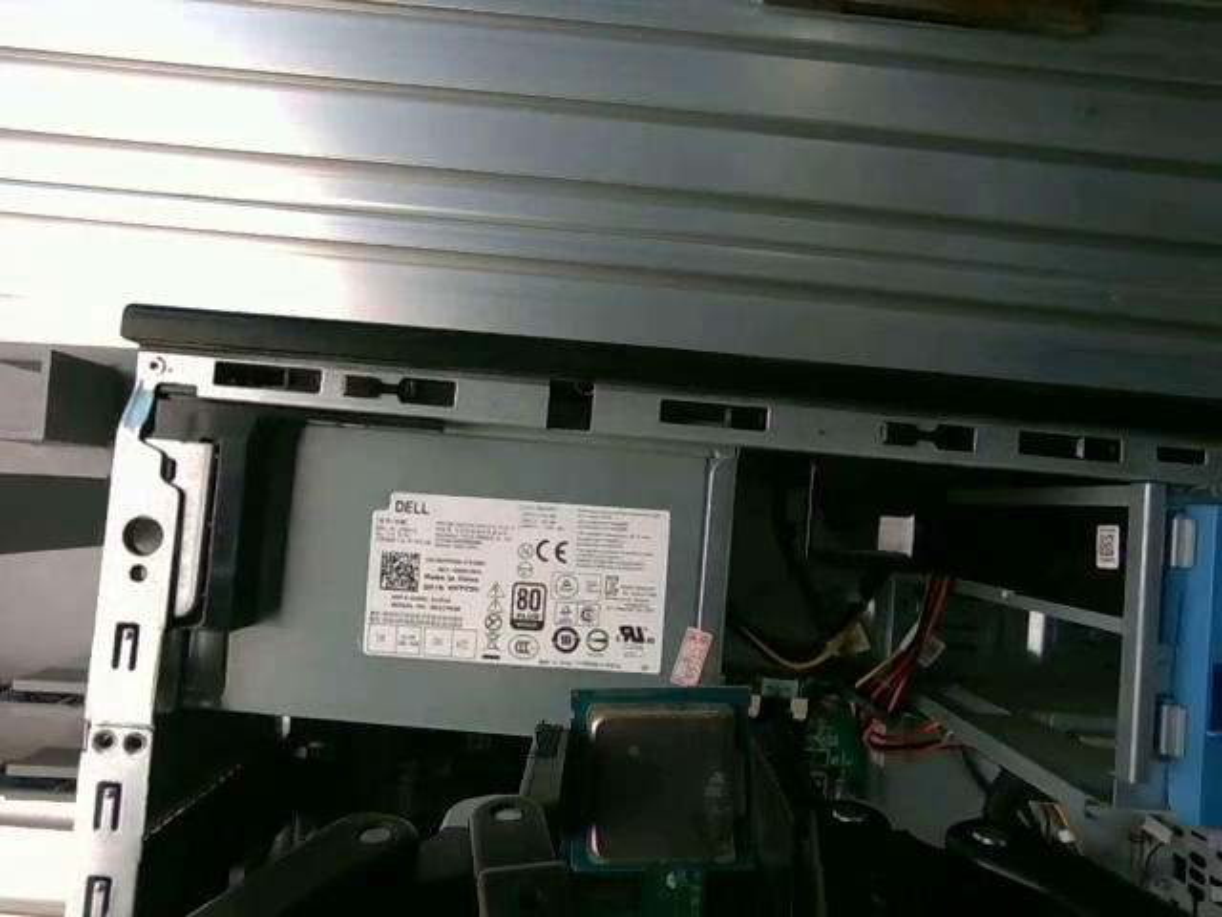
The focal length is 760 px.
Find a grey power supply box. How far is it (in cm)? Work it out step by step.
Pixel: (472, 574)
Opposite edges: (286, 564), (724, 598)
Apparent span = √((724 − 286)² + (598 − 564)²) = 439 px
Actual span ≈ 11.4 cm
Distance = focal length × actual span ÷ apparent span = 760 × 11.4 ÷ 439 = 19.7 cm
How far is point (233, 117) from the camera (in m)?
0.360
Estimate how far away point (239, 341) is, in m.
0.186
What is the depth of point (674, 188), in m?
0.362
